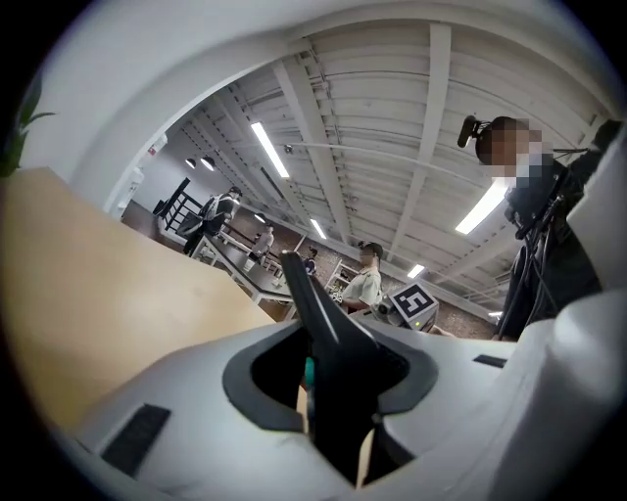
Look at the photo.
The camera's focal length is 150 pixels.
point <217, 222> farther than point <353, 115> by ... 0.6 meters
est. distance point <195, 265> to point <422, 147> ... 2.1 meters
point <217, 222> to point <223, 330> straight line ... 2.4 meters
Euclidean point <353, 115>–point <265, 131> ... 1.3 meters
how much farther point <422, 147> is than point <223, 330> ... 0.9 meters
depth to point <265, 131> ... 1.9 meters
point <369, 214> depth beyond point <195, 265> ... 2.9 meters
